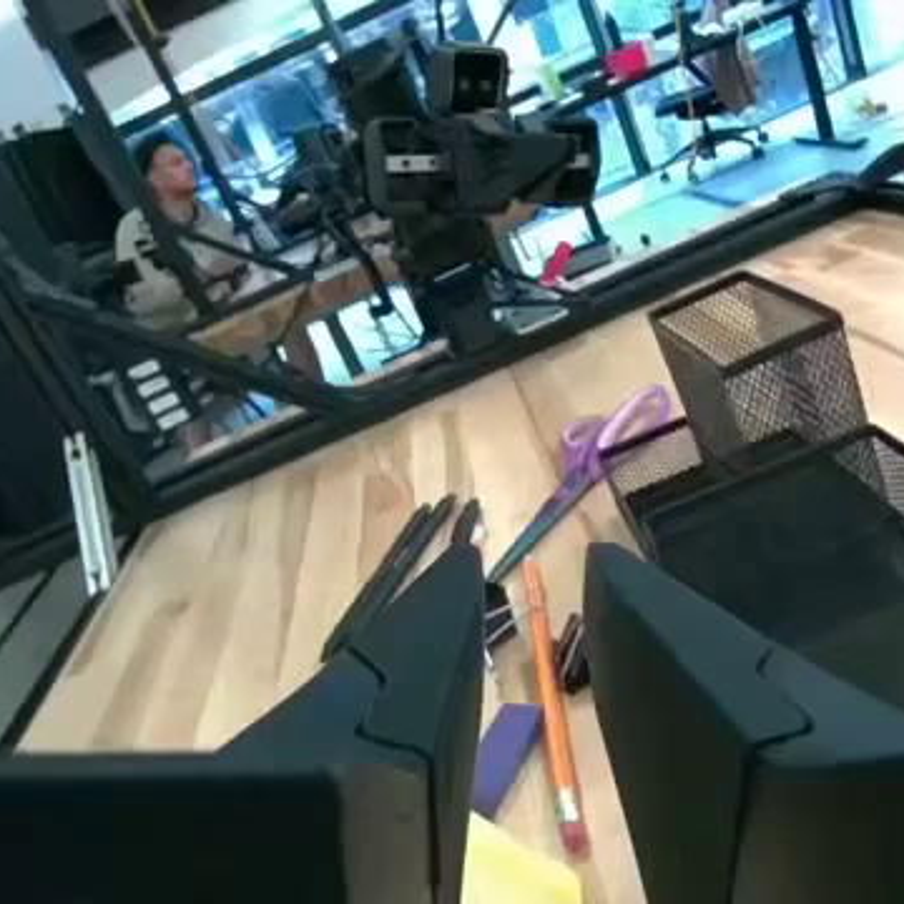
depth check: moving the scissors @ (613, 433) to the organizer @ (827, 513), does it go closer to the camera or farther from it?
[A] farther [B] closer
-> [B] closer
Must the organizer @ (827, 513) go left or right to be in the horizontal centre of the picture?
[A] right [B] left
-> [B] left
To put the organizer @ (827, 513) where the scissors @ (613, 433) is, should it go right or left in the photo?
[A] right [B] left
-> [B] left
